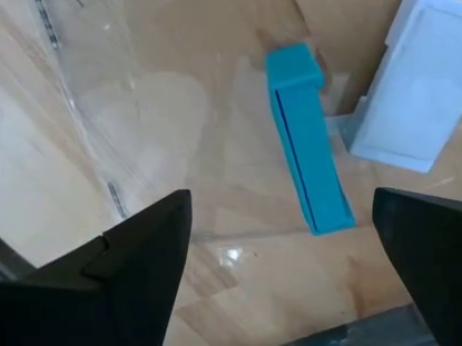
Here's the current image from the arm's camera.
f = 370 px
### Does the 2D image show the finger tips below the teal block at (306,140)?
yes

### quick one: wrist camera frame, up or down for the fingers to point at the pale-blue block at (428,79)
up

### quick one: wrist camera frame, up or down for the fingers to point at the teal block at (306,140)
up

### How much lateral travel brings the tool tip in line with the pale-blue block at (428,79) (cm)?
4.9 centimetres to the right

